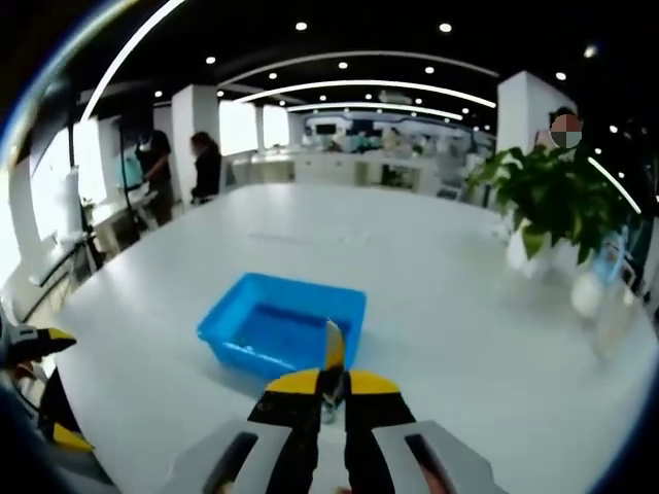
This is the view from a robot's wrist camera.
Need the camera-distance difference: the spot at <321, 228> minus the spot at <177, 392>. My estimate is 0.378 m.
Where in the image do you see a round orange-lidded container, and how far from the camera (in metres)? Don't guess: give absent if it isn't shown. absent
